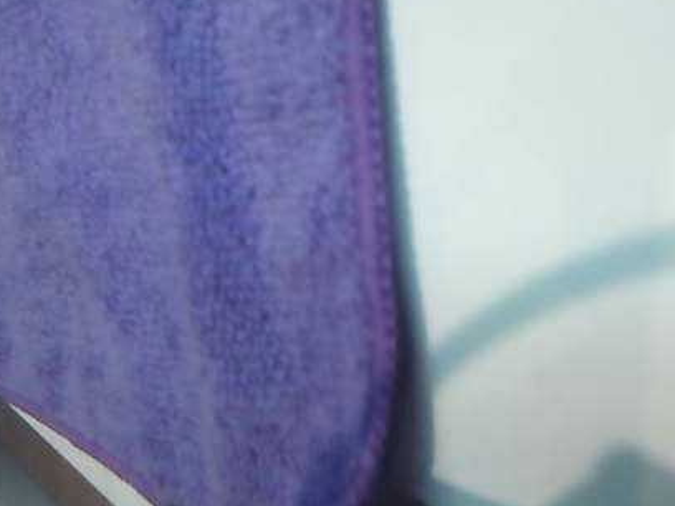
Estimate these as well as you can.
[request] Tell me whether the spot at pixel (217, 210) is closer to the camera than the spot at pixel (427, 58).
[reply] no
[request] Checking: how far is the spot at pixel (212, 313) from my camera right now (m)?
[reply] 0.133
[request] What's the camera depth reading for the spot at pixel (475, 462) (m)?
[reply] 0.099
[request] camera to the spot at pixel (502, 483) distance pls
Report lengths in m.
[reply] 0.096
[request] The spot at pixel (247, 212) farther than the spot at pixel (412, 27) by (m)?
[reply] 0.027
